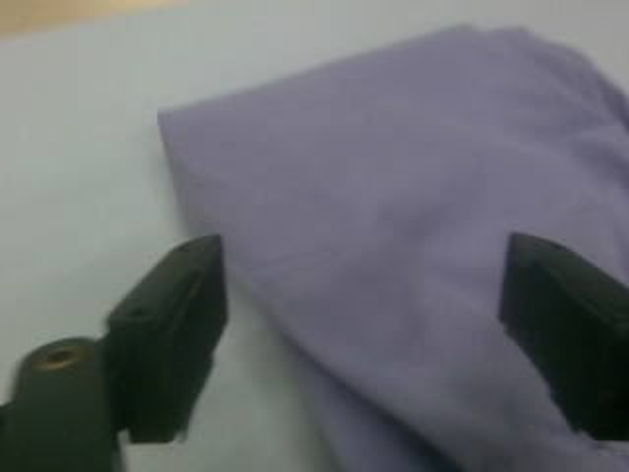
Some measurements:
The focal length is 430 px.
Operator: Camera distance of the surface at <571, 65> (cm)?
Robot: 20 centimeters.
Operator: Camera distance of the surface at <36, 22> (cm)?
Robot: 21 centimeters.
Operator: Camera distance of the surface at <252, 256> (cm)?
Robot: 12 centimeters.
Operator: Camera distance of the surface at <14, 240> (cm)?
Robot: 15 centimeters.
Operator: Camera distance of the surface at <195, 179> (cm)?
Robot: 14 centimeters.
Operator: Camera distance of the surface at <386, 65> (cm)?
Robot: 20 centimeters.
